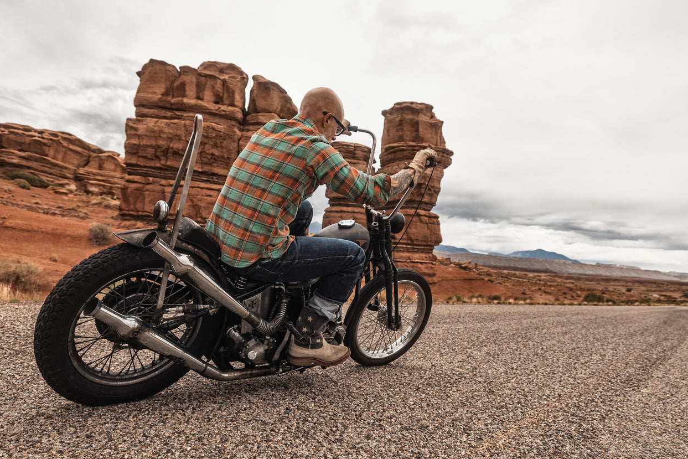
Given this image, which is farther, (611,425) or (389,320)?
(389,320)

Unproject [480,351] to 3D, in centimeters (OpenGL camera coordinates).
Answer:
(155, -137, -412)

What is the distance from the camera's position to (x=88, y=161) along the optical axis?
175 ft

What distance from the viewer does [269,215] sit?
228 centimetres

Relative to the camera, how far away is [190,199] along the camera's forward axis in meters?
25.5

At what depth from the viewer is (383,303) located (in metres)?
3.59

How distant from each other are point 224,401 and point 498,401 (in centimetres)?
194

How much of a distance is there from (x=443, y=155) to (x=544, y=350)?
27.5 metres

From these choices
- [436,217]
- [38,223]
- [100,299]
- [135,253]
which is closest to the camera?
[135,253]

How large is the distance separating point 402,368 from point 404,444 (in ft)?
4.39

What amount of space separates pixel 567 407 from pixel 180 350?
8.89 ft

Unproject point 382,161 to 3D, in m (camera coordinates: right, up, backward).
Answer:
(3.37, 5.92, -31.55)

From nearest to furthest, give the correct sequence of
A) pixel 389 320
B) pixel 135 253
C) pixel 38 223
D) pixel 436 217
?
pixel 135 253
pixel 389 320
pixel 38 223
pixel 436 217

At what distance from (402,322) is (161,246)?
2544mm

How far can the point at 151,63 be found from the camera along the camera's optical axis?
26.5 meters

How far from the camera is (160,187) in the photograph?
86.0ft

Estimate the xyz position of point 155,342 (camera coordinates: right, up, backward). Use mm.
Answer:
(-1058, -633, -2141)

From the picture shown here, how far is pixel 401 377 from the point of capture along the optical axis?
309 cm

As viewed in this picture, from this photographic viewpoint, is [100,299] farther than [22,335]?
No

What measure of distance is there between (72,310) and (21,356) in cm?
158

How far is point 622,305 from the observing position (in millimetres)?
19142

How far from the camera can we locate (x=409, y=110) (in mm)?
29908

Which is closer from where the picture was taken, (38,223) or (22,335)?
(22,335)
